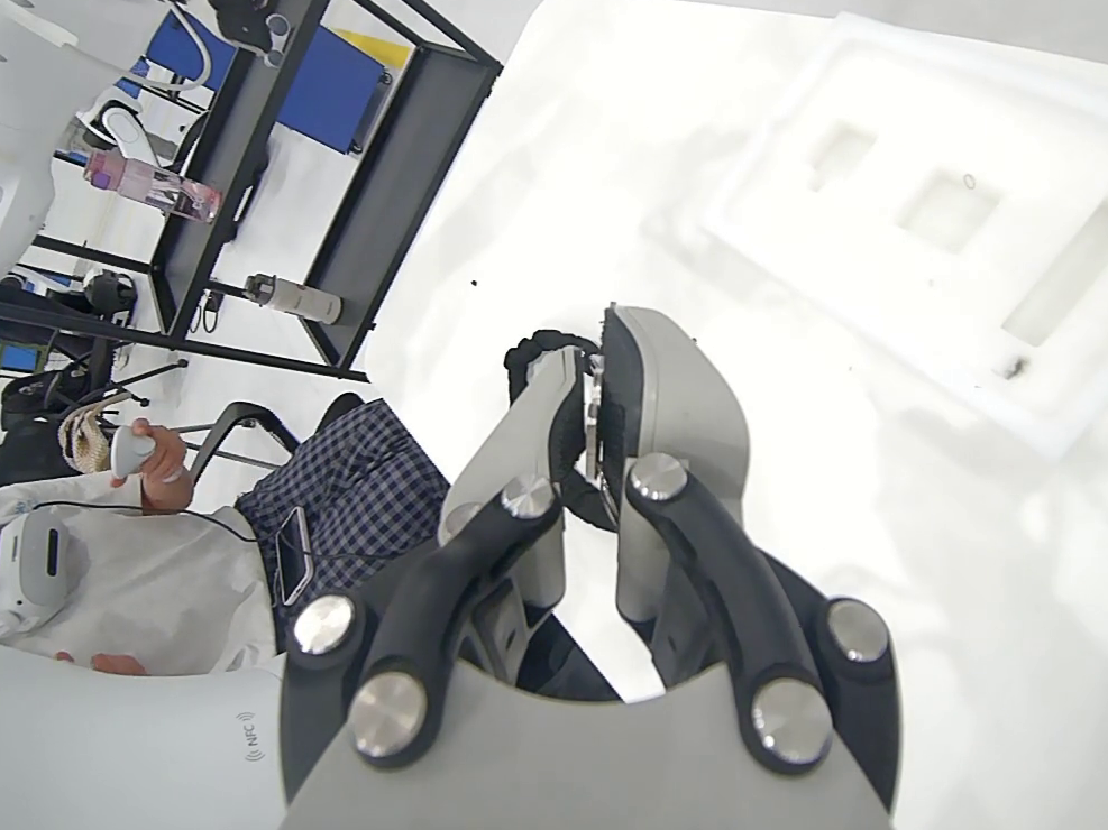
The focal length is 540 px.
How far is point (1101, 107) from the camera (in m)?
0.318
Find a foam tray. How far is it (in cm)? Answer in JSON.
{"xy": [1032, 227], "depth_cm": 33.1}
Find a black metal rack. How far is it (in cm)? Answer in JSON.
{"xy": [397, 169], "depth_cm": 125.8}
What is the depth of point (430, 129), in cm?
118.9
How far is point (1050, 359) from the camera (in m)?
0.311
